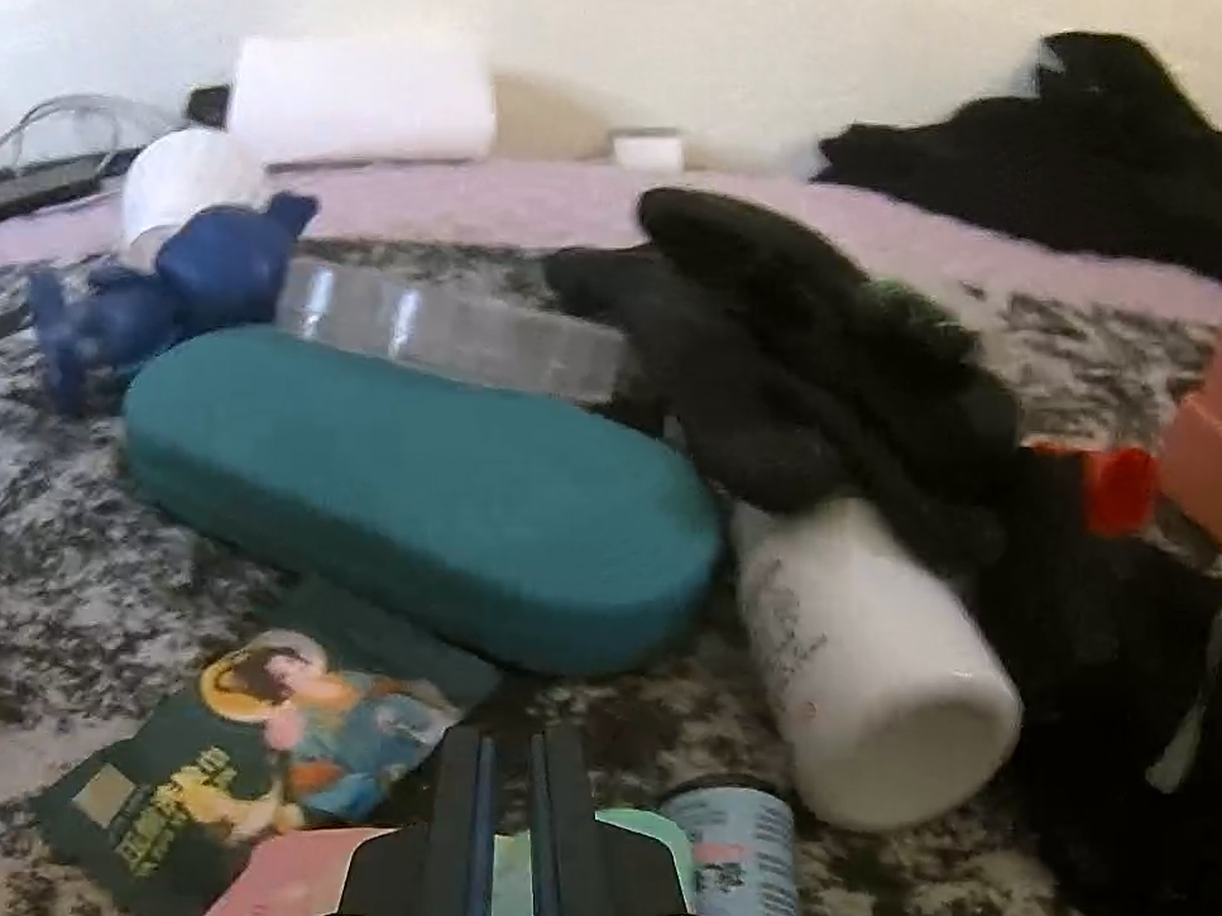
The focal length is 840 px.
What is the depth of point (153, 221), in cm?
30.2
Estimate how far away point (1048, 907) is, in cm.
12.3
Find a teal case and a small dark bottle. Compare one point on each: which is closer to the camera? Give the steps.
Teal case: pixel (415, 494), depth ≈ 18.0 cm
Small dark bottle: pixel (737, 863), depth ≈ 11.3 cm
Depths: 11.3 < 18.0
Answer: small dark bottle
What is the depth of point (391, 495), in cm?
18.1
